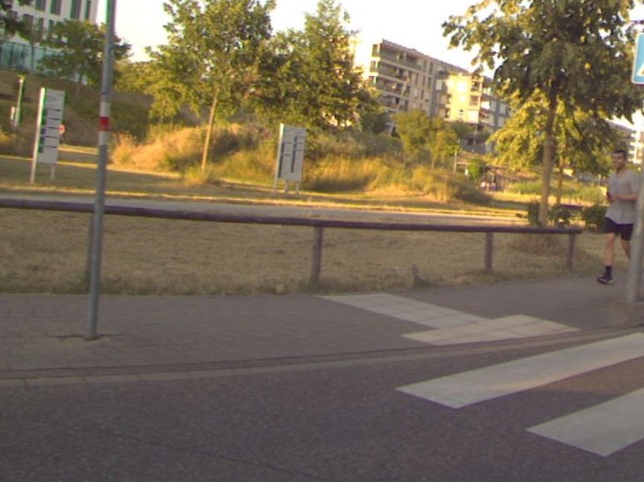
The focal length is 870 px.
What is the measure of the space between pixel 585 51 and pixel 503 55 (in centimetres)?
141

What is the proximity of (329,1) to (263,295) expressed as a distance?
97.7 feet

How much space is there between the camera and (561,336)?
27.3 feet

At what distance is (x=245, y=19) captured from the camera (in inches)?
1084

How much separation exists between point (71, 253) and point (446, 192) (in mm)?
27348

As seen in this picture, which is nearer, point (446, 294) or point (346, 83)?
point (446, 294)

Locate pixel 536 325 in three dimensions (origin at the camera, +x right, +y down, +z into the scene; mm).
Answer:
(2174, 836, 8708)

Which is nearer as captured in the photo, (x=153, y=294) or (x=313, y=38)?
(x=153, y=294)

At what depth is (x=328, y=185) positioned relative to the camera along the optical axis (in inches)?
1463

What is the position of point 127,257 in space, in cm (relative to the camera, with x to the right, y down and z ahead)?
(-226, 17, 1116)

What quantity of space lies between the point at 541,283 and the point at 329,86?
2506 centimetres

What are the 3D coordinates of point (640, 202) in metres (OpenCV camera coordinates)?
(4.29, -0.49, 11.30)

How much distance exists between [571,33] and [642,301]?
574cm

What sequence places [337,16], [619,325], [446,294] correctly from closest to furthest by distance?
1. [619,325]
2. [446,294]
3. [337,16]

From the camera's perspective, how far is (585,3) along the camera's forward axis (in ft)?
47.7

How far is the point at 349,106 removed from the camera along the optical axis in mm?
37294

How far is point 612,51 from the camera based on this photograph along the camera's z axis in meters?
13.9

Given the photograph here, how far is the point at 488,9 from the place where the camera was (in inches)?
591

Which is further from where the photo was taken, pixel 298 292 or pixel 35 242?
pixel 35 242

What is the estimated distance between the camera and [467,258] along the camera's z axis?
13.6 metres

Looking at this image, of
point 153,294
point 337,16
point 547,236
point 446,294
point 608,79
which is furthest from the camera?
point 337,16

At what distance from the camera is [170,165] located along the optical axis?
3921 cm

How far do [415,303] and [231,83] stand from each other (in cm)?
1864
